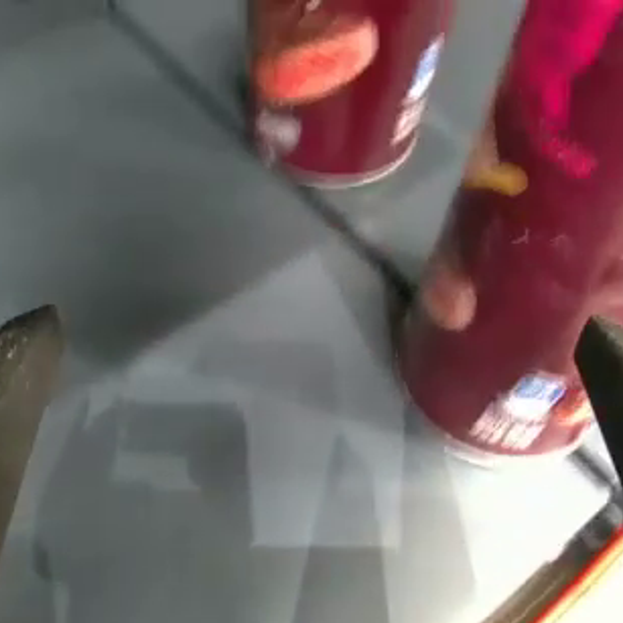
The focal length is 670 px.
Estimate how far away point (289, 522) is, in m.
0.189
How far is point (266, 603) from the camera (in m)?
0.178
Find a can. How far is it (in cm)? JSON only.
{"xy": [343, 51], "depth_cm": 20.3}
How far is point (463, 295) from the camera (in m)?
0.154
